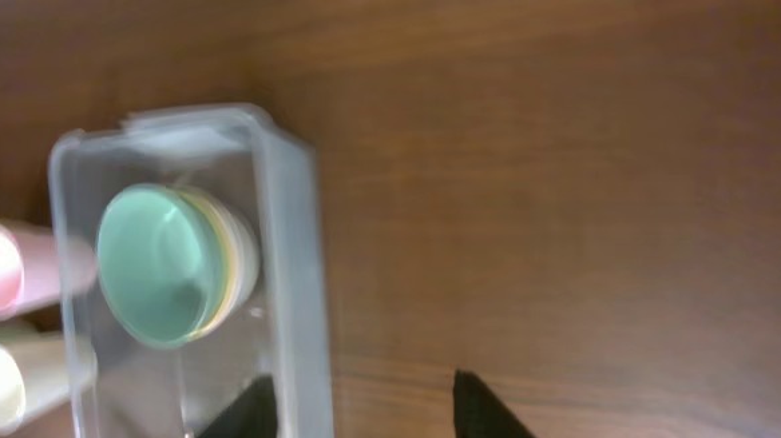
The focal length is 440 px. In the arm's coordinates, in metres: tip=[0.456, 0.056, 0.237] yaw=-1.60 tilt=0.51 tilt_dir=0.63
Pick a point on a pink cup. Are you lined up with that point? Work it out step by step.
Pink cup: pixel (12, 275)
Going straight down, the gripper lands at: (461, 275)
Gap right in the picture ≈ -0.384 m
Gap up in the picture ≈ -0.008 m
Picture right, in the arm's axes = (cos(yaw), sin(yaw)) = (cos(-1.60), sin(-1.60)) = (-0.029, -1.000)
Picture up, in the arm's axes = (-sin(yaw), cos(yaw)) = (1.000, -0.029)
Move = gap right × picture right + gap up × picture up = -0.384 × (-0.029, -1.000) + (-0.008) × (1.000, -0.029) = (0.003, 0.384) m
Goal = tip + move = (0.456, 0.056) + (0.003, 0.384) = (0.459, 0.440) m
Length of the move = √(0.003² + 0.384²) = 0.384 m
Lined up (within 0.02 m)? 0.384 ≥ 0.02, so no
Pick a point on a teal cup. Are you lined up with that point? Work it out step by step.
Teal cup: pixel (161, 253)
Going straight down, the gripper lands at: (461, 275)
Gap right in the picture ≈ -0.257 m
Gap up in the picture ≈ 0.012 m
Picture right, in the arm's axes = (cos(yaw), sin(yaw)) = (cos(-1.60), sin(-1.60)) = (-0.029, -1.000)
Picture up, in the arm's axes = (-sin(yaw), cos(yaw)) = (1.000, -0.029)
Move = gap right × picture right + gap up × picture up = -0.257 × (-0.029, -1.000) + 0.012 × (1.000, -0.029) = (0.019, 0.257) m
Goal = tip + move = (0.456, 0.056) + (0.019, 0.257) = (0.475, 0.313) m
Length of the move = √(0.019² + 0.257²) = 0.258 m
Lined up (within 0.02 m)? 0.258 ≥ 0.02, so no
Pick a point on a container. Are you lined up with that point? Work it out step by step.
Container: pixel (149, 399)
Going straight down, the gripper lands at: (461, 275)
Gap right in the picture ≈ -0.278 m
Gap up in the picture ≈ -0.125 m
Picture right, in the arm's axes = (cos(yaw), sin(yaw)) = (cos(-1.60), sin(-1.60)) = (-0.029, -1.000)
Picture up, in the arm's axes = (-sin(yaw), cos(yaw)) = (1.000, -0.029)
Move = gap right × picture right + gap up × picture up = -0.278 × (-0.029, -1.000) + (-0.125) × (1.000, -0.029) = (-0.117, 0.282) m
Goal = tip + move = (0.456, 0.056) + (-0.117, 0.282) = (0.339, 0.338) m
Length of the move = √((-0.117)² + 0.282²) = 0.305 m
Lined up (within 0.02 m)? 0.305 ≥ 0.02, so no
